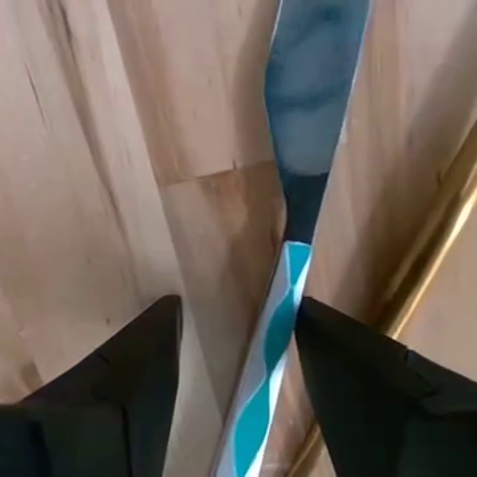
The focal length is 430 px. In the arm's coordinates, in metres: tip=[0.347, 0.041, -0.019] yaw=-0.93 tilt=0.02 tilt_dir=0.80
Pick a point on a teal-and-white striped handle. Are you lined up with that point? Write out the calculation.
Teal-and-white striped handle: at (270, 347)
Spot straight below the gripper: (243, 310)
Gap right in the picture ~ 0.006 m
Gap up in the picture ~ -0.004 m
Picture right, in the arm's axes = (cos(yaw), sin(yaw)) = (cos(-0.93), sin(-0.93)) = (0.598, -0.802)
Picture up, in the arm's axes = (-sin(yaw), cos(yaw)) = (0.802, 0.598)
Move = gap right * picture right + gap up * picture up = 0.006 * (0.598, -0.802) + (-0.004) * (0.802, 0.598) = (0.000, -0.007) m
Goal = tip + move = (0.347, 0.041) + (0.000, -0.007) = (0.347, 0.034) m
Distance to move = sqrt(0.000**2 + (-0.007)**2) = 0.007 m
Lined up (within 0.02 m)? 0.007 < 0.02, so yes
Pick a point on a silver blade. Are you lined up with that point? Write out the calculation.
Silver blade: at (312, 80)
Spot straight below the gripper: (243, 310)
Gap right in the picture ~ 0.011 m
Gap up in the picture ~ 0.054 m
Picture right, in the arm's axes = (cos(yaw), sin(yaw)) = (cos(-0.93), sin(-0.93)) = (0.598, -0.802)
Picture up, in the arm's axes = (-sin(yaw), cos(yaw)) = (0.802, 0.598)
Move = gap right * picture right + gap up * picture up = 0.011 * (0.598, -0.802) + 0.054 * (0.802, 0.598) = (0.050, 0.023) m
Goal = tip + move = (0.347, 0.041) + (0.050, 0.023) = (0.397, 0.064) m
Distance to move = sqrt(0.050**2 + 0.023**2) = 0.055 m
Lined up (within 0.02 m)? 0.055 >= 0.02, so no
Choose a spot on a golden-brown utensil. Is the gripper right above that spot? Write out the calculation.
Golden-brown utensil: at (471, 172)
Spot straight below the gripper: (243, 310)
Gap right in the picture ~ 0.048 m
Gap up in the picture ~ 0.036 m
Picture right, in the arm's axes = (cos(yaw), sin(yaw)) = (cos(-0.93), sin(-0.93)) = (0.598, -0.802)
Picture up, in the arm's axes = (-sin(yaw), cos(yaw)) = (0.802, 0.598)
Move = gap right * picture right + gap up * picture up = 0.048 * (0.598, -0.802) + 0.036 * (0.802, 0.598) = (0.058, -0.017) m
Goal = tip + move = (0.347, 0.041) + (0.058, -0.017) = (0.405, 0.024) m
Distance to move = sqrt(0.058**2 + (-0.017)**2) = 0.060 m
Lined up (within 0.02 m)? 0.060 >= 0.02, so no
